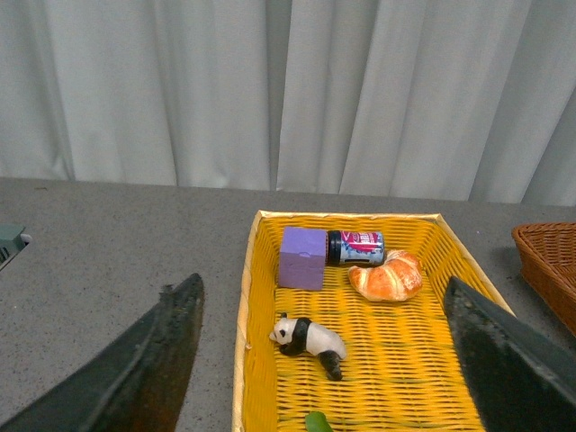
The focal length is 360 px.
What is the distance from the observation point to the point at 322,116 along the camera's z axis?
0.623 m

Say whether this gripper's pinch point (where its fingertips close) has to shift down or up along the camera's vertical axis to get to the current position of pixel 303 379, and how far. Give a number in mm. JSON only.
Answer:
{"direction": "down", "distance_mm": 144}

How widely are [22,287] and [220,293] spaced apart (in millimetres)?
257

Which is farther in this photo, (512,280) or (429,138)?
(429,138)

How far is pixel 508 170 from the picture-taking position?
0.699 m

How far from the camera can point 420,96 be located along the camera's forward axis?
613 mm

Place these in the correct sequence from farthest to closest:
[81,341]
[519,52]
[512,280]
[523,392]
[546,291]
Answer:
1. [519,52]
2. [512,280]
3. [546,291]
4. [81,341]
5. [523,392]

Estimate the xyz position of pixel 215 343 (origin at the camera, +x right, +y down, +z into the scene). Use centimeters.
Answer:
(-8.2, 13.8, 40.7)

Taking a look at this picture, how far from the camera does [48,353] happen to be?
0.387m

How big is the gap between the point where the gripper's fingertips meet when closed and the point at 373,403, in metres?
0.304

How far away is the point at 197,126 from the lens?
0.659 metres

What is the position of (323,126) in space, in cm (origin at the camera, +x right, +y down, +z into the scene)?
(6.4, -17.0, 64.1)

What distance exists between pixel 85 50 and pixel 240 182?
33.3 cm

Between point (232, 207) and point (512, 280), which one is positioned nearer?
point (512, 280)

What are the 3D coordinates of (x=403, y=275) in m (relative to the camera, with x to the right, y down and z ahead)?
(0.142, 0.066, 0.439)

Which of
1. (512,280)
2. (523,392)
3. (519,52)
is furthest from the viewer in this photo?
(519,52)

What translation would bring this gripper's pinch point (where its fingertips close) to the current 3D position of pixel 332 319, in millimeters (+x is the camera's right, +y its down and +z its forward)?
(45, 102, 338)

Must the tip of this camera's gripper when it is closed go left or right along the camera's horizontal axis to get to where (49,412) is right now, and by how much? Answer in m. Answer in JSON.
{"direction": "left", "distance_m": 0.048}

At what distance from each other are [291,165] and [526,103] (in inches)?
17.01

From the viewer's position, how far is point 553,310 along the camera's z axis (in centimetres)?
46.3

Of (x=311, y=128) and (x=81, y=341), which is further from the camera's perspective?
(x=311, y=128)

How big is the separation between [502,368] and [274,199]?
61.5 centimetres

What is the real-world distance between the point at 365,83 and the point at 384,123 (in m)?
0.081

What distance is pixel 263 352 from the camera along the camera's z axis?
361 millimetres

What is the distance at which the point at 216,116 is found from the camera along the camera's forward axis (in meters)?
0.638

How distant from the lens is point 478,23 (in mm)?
548

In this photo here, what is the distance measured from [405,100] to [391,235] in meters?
0.237
